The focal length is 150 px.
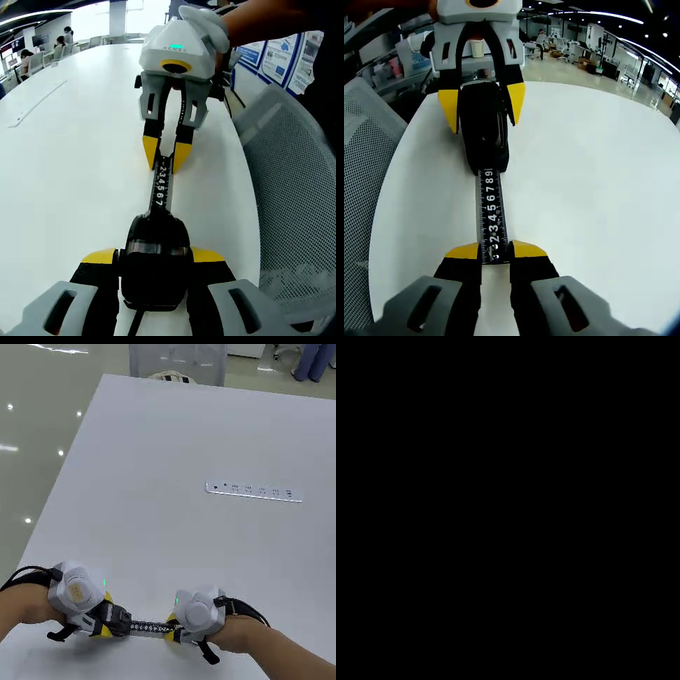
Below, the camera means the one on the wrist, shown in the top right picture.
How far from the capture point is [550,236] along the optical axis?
5.07 inches

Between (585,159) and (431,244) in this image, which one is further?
(585,159)

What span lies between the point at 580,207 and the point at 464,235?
124mm

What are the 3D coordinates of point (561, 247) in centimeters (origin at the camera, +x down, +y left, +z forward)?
(7.5, -4.9, 12.2)

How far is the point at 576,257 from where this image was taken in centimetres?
11.5

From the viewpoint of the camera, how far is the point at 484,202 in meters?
0.14

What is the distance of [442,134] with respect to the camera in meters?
0.21

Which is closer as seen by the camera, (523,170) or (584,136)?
(523,170)

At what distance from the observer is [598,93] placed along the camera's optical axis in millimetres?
351

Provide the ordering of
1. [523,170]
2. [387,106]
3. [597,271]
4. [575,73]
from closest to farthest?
1. [597,271]
2. [523,170]
3. [387,106]
4. [575,73]

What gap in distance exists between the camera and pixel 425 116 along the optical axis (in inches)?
9.69

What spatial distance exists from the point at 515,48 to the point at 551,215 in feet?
0.59

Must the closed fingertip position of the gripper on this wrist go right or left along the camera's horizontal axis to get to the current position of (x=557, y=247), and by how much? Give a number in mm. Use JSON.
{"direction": "right", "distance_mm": 53}

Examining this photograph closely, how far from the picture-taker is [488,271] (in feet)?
0.35

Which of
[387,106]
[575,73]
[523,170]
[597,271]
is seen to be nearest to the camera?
[597,271]

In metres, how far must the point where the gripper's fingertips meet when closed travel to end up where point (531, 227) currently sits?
0.03

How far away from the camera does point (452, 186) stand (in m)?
0.16

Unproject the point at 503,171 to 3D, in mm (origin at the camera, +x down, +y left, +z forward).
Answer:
(4, 10, 167)

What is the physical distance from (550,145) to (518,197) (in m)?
0.09

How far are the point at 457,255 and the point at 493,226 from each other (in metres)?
0.05

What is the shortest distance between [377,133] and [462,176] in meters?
0.19

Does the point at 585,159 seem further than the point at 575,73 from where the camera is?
No

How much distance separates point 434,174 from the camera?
16.5 cm

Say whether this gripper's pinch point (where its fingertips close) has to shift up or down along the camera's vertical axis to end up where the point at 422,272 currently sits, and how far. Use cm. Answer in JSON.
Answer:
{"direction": "down", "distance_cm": 3.5}

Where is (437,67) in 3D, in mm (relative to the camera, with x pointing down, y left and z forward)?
(-104, 72, 111)

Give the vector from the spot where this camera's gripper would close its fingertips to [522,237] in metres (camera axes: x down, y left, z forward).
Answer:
(-0.001, -0.019, 0.005)

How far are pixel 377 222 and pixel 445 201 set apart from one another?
0.339 feet
